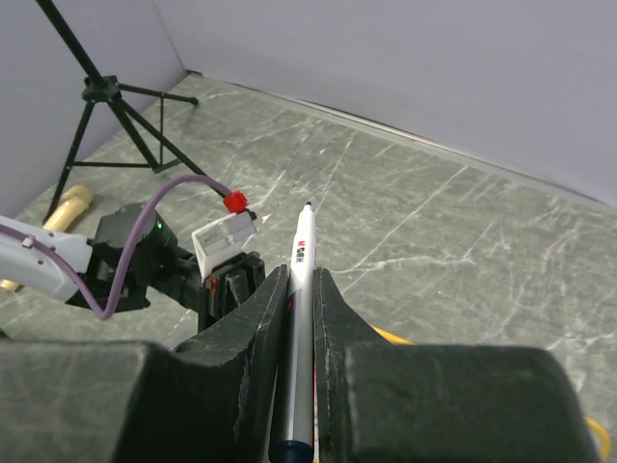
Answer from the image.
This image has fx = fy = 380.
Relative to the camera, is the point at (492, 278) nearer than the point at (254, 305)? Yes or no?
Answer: No
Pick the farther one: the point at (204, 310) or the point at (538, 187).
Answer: The point at (538, 187)
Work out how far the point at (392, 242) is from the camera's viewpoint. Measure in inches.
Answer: ~25.6 inches
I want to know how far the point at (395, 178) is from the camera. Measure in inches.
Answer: ~28.8 inches
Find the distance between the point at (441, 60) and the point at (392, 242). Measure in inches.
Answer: ~12.7 inches
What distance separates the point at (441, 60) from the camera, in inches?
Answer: ~25.2 inches
